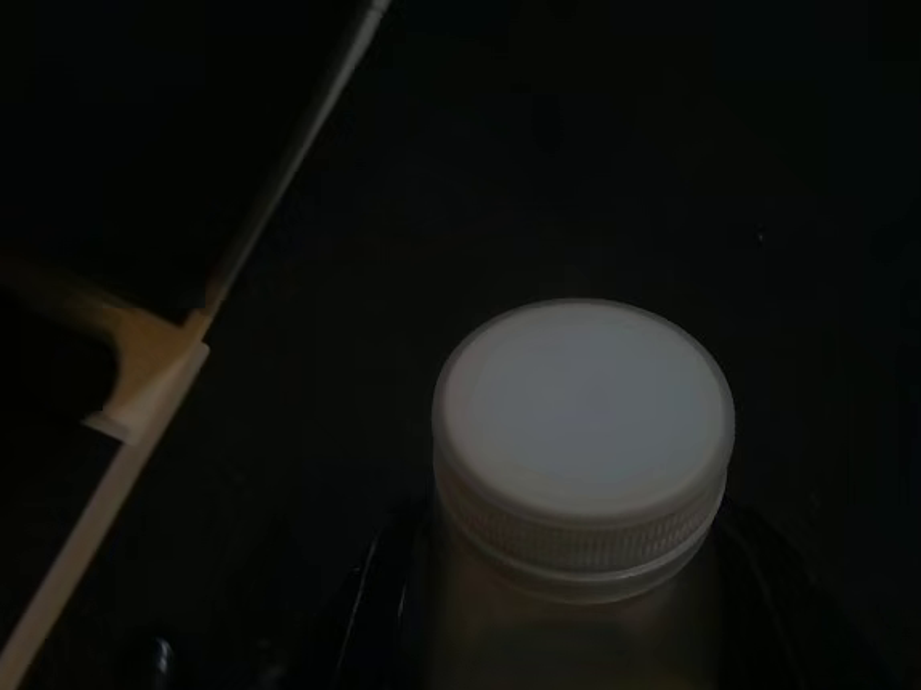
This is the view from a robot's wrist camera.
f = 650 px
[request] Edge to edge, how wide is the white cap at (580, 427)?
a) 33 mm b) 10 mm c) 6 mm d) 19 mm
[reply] a) 33 mm
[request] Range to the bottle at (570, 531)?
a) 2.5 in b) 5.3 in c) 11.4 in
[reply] a) 2.5 in
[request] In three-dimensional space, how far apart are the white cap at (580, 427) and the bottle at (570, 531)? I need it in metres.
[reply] 0.012 m
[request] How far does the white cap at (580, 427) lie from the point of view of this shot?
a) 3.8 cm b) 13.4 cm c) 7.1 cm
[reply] c) 7.1 cm
